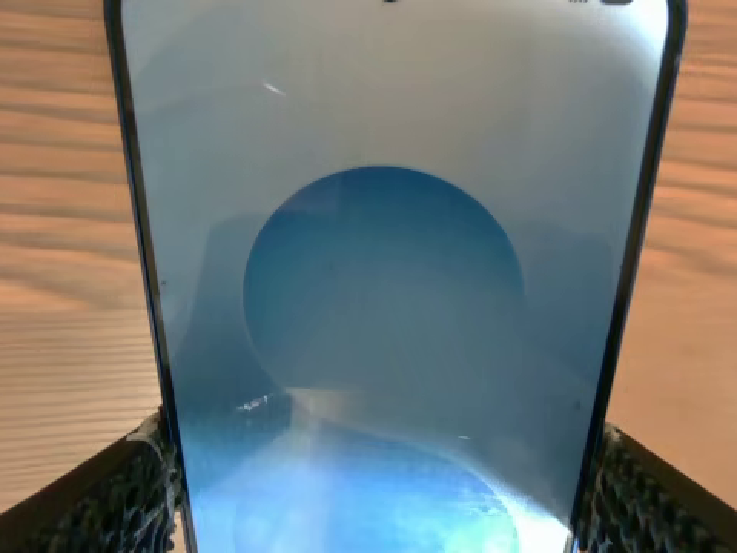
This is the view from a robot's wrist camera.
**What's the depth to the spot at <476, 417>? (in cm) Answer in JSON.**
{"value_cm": 8.7}

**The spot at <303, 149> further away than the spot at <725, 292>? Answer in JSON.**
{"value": false}

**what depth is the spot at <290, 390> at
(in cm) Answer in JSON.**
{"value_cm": 8.7}

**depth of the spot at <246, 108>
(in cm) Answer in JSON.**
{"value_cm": 7.2}

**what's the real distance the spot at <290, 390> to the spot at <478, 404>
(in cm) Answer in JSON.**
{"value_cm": 3.3}

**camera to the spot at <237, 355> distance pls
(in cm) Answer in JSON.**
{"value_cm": 8.5}

